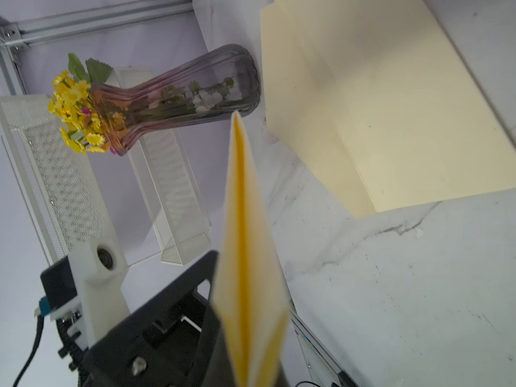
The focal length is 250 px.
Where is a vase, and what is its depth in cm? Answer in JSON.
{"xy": [208, 88], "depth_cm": 35.6}
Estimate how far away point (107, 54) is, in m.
0.555
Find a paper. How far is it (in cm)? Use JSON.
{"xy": [378, 107], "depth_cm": 18.8}
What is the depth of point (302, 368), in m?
0.666
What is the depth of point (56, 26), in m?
0.516
